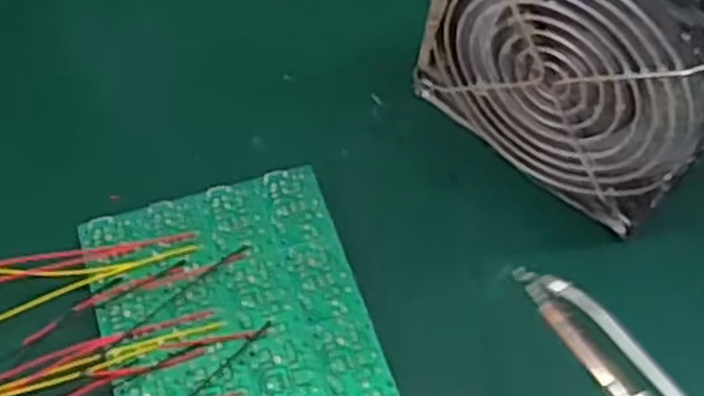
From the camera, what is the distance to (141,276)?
34.2cm

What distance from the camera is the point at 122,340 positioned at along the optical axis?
12.91 inches

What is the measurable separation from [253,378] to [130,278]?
6.4 centimetres

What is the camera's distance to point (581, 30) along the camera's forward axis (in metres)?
0.32

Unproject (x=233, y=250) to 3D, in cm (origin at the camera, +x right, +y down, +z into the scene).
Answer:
(-4.9, 2.1, 35.2)

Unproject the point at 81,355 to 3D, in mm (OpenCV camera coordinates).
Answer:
(-104, 61, 324)

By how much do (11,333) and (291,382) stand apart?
112mm

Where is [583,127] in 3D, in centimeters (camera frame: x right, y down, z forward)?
(9.1, -2.8, 35.7)

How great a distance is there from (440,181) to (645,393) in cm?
13.9

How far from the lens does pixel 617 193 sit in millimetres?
370

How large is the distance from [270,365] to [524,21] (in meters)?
0.16

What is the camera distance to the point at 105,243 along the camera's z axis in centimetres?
34.8

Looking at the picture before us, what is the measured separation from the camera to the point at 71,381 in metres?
0.32

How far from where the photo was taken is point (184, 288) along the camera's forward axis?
34.2 cm

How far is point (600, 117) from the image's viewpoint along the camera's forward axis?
0.35 metres

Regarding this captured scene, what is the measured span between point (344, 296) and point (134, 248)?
88 millimetres

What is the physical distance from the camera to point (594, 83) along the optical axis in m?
0.34
